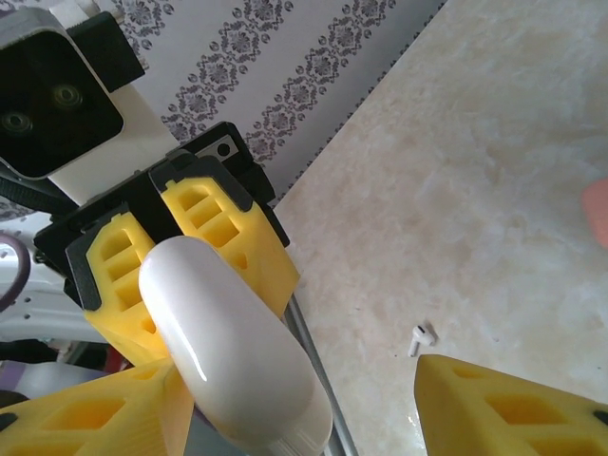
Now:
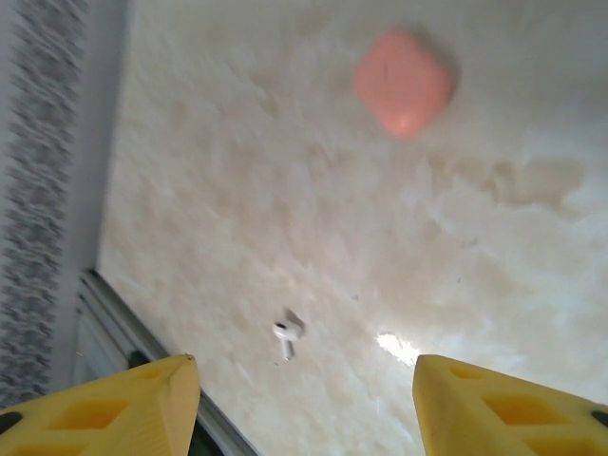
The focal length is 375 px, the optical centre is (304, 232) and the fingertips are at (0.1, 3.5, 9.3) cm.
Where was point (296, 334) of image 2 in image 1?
[429, 341]
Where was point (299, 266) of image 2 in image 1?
[457, 296]
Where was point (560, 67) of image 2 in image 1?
out of view
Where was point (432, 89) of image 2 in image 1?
out of view
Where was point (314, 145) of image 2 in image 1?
[519, 219]
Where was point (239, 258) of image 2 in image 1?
[404, 267]
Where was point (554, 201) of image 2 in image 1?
out of view
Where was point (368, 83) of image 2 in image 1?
[596, 199]
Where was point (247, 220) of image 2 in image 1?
[427, 244]
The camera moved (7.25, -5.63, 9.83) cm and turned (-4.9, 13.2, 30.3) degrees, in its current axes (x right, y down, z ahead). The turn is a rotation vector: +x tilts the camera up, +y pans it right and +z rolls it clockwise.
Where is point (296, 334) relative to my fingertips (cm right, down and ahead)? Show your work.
Same point in image 1: (429, 341)
Lens distortion: small
With the camera's turn undone = (429, 341) rotated by (4.9, -13.2, -30.3) degrees = (367, 253)
Parallax in y = 253 - 334 = -81 px
Pixels from centre = 253 - 232 = 21 px
Depth = (focal length * move down - pixels from centre * move ahead) / parallax = (375 * (-5.63) - 21 * 9.83) / (-81) = (-2111.25 - 206.43) / (-81) = -2317.68 / (-81) = 28.6 cm
Right of the camera = (x - centre x) * depth / focal length = (296 - 304) * 28.6 / 375 = -0.6 cm
Down from the camera = (y - centre y) * depth / focal length = (334 - 232) * 28.6 / 375 = 7.8 cm
Offset = (right, down, depth) - fingertips = (-0.6, 7.8, 28.6) - (0.1, 3.5, 9.3) = (-0.7, 4.3, 19.3) cm
Is that point where the fingertips would close? no
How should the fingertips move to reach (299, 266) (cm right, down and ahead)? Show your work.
Same point in image 1: (457, 296)
Lens distortion: small
With the camera's turn undone = (457, 296) rotated by (4.9, -13.2, -30.3) degrees = (369, 203)
Parallax in x = 369 - 299 = 70 px
Pixels from centre = 369 - 304 = 65 px
Depth = (focal length * move right - pixels from centre * move ahead) / parallax = (375 * 7.25 - 65 * 9.83) / 70 = (2718.75 - 638.95) / 70 = 2079.8 / 70 = 29.7 cm
Right of the camera = (x - centre x) * depth / focal length = (299 - 304) * 29.7 / 375 = -0.4 cm
Down from the camera = (y - centre y) * depth / focal length = (266 - 232) * 29.7 / 375 = 2.7 cm
Offset = (right, down, depth) - fingertips = (-0.4, 2.7, 29.7) - (0.1, 3.5, 9.3) = (-0.5, -0.8, 20.4) cm
Is that point where the fingertips would close? no
